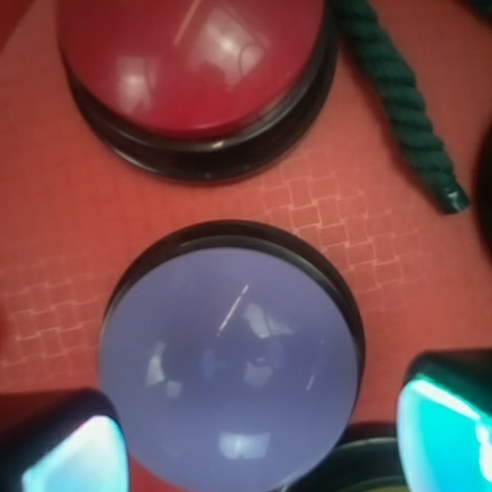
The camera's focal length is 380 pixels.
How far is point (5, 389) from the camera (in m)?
0.130
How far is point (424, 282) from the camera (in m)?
0.129
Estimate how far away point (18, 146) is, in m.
0.123
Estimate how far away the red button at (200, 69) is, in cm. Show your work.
Real span ≈ 6.0 cm
Opposite edges: (71, 69), (303, 69)
Span in the image = 303 − 71 = 232 px
Depth = focal length × real span / span in the image = 380 × 6.0 / 232 = 9.8 cm
